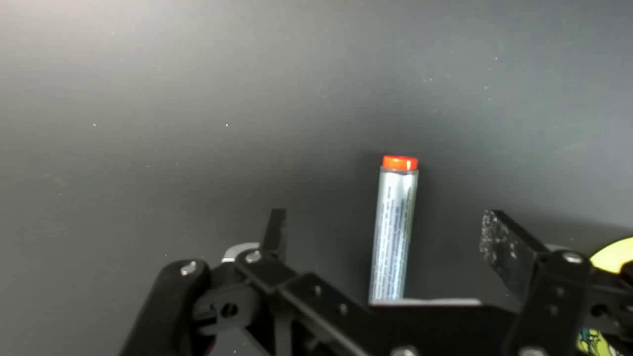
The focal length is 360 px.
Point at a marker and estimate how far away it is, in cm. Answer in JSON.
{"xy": [394, 227], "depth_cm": 18.0}
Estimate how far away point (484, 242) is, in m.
0.159
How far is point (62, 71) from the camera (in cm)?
19.0
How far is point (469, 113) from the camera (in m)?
0.187
